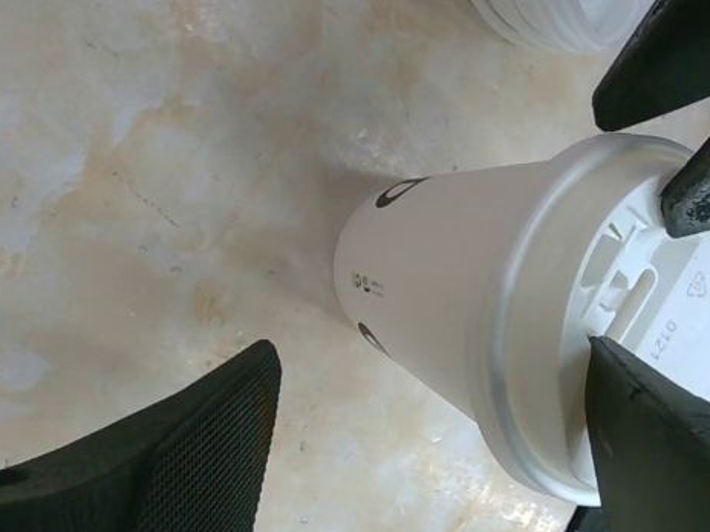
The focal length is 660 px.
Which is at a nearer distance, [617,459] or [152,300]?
[617,459]

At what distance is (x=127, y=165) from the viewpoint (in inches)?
8.00

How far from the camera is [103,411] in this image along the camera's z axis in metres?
0.209

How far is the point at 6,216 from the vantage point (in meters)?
0.192

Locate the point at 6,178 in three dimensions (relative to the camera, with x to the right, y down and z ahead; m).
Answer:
(-0.094, -0.024, 0.190)

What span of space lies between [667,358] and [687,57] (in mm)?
72

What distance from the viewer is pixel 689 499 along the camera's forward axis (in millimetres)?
81

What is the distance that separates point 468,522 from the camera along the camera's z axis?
0.923ft

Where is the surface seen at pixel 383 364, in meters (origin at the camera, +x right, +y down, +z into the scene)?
(0.011, 0.037, 0.251)

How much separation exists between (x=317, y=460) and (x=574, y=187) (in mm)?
154

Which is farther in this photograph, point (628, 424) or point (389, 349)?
point (389, 349)

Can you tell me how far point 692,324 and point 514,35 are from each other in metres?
0.136

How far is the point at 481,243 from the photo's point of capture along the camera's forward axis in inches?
5.59

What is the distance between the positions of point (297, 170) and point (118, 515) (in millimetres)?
161

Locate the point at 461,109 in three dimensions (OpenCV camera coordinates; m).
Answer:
(0.041, -0.060, 0.251)

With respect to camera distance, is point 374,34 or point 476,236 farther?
point 374,34

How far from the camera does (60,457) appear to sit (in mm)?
89

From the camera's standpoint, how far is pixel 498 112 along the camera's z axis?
0.259m

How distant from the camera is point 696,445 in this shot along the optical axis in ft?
0.268

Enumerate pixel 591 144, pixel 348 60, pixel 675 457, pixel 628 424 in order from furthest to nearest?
pixel 348 60 > pixel 591 144 > pixel 628 424 > pixel 675 457

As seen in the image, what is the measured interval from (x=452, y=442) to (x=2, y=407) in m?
0.161

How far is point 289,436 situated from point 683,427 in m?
0.169

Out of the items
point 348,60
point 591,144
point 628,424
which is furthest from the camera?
point 348,60
